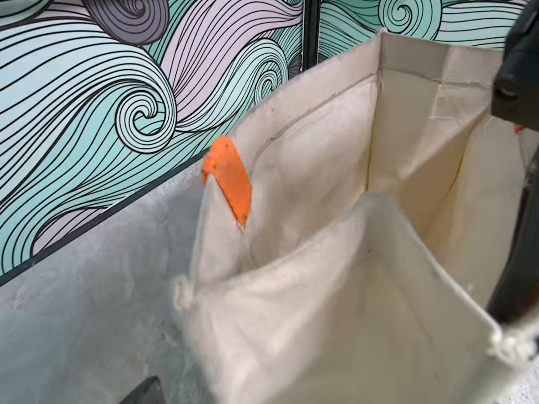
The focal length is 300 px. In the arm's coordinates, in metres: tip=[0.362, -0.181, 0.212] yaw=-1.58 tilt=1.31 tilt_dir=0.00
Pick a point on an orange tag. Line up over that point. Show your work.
Orange tag: pixel (222, 163)
Going straight down, the gripper lands: below the picture
Offset right in the picture: about -0.042 m
Offset up in the picture: about 0.089 m
Picture right, in the arm's axes = (cos(yaw), sin(yaw)) = (cos(-1.58), sin(-1.58)) = (-0.009, -1.000)
Picture up, in the arm's axes = (-sin(yaw), cos(yaw)) = (1.000, -0.009)
Move = offset right * picture right + offset up * picture up = -0.042 * (-0.009, -1.000) + 0.089 * (1.000, -0.009) = (0.089, 0.041) m
New position = tip + move = (0.362, -0.181) + (0.089, 0.041) = (0.451, -0.140) m
Distance to move = sqrt(0.089^2 + 0.041^2) = 0.098 m
Lined up already (within 0.02 m)? 0.098 >= 0.02, so no
